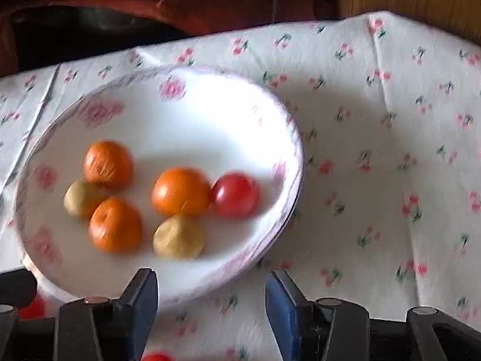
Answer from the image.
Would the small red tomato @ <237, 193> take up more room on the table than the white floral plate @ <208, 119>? No.
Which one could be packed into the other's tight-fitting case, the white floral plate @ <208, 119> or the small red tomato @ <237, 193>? The small red tomato.
